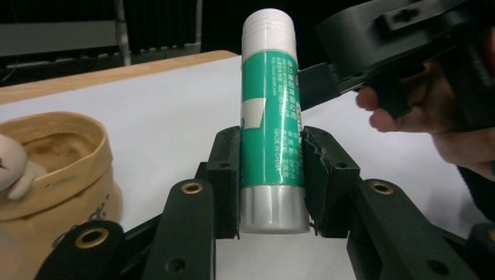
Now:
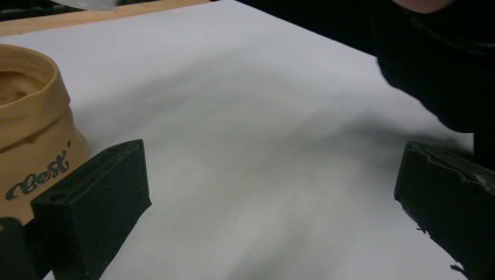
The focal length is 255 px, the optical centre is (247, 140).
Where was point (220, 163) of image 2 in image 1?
hidden
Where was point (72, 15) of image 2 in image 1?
[118, 70]
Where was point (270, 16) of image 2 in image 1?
hidden
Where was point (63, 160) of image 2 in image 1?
[101, 211]
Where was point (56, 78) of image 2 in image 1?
[105, 141]
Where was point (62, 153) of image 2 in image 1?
[101, 205]
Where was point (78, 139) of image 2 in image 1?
[115, 191]
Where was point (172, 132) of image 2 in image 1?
hidden
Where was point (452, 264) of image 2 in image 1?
out of view
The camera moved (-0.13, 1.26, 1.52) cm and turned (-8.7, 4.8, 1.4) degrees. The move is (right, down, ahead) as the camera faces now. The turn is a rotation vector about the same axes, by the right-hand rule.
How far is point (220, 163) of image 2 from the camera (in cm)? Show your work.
Match in image 1: hidden, so can't triangulate
Depth by eye ~ 20.9 cm
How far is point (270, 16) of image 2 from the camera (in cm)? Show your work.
Match in image 1: hidden, so can't triangulate
Depth by eye ~ 51.6 cm
